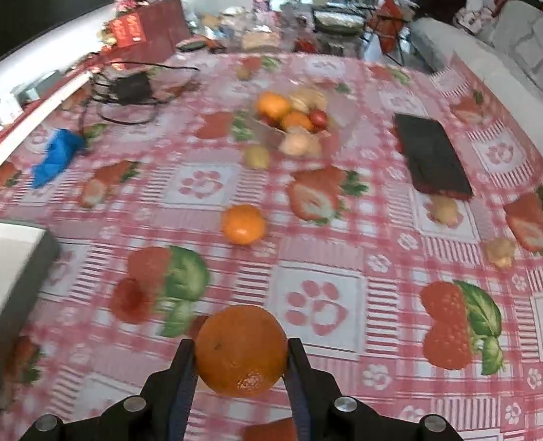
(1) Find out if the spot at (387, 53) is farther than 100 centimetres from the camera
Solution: Yes
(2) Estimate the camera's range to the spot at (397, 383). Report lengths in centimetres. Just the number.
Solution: 17.2
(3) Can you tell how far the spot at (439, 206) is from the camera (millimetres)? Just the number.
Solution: 281
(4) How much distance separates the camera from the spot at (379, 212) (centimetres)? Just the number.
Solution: 27.5
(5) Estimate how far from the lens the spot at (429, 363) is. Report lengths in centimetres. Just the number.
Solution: 17.9
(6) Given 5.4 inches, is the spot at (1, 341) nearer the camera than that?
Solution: No
